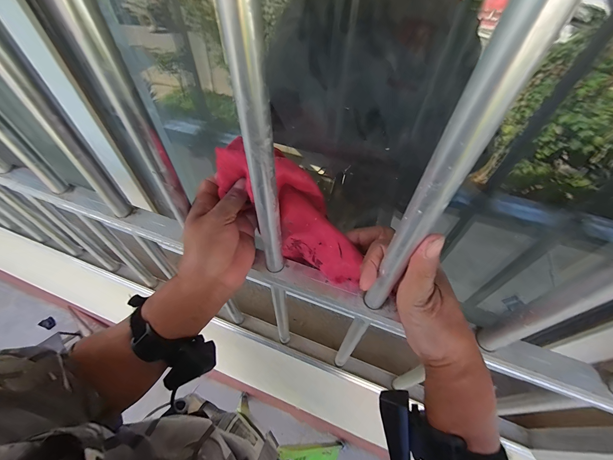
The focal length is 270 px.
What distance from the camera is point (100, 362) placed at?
307 mm

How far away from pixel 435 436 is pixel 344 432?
8.625 feet

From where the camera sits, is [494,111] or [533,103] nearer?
[494,111]

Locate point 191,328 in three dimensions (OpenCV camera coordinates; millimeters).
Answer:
(-130, 112, 301)

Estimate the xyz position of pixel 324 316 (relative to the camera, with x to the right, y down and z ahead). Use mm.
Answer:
(44, 213, 657)

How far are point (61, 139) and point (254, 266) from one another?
246 millimetres

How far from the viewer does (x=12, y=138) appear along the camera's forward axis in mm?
344

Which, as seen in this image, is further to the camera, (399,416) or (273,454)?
(273,454)

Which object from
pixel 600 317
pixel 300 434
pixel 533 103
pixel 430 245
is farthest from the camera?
pixel 300 434

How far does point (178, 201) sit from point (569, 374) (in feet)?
1.47

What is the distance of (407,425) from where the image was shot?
0.844 ft

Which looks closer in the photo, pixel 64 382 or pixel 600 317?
pixel 64 382

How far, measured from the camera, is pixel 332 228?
299mm

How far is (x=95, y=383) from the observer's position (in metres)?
0.30

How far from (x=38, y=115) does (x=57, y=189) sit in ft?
0.81

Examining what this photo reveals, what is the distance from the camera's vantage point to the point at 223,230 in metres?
0.28

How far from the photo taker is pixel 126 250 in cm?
61.5

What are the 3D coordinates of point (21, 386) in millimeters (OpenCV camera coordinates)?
(-252, 139, 236)

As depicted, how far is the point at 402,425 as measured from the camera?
0.26 metres

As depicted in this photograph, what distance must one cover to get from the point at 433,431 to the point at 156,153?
357 mm

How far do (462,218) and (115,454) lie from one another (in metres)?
0.54

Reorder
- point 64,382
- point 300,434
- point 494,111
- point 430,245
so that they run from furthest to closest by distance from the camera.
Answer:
point 300,434, point 64,382, point 430,245, point 494,111

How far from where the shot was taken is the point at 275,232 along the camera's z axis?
0.28 m
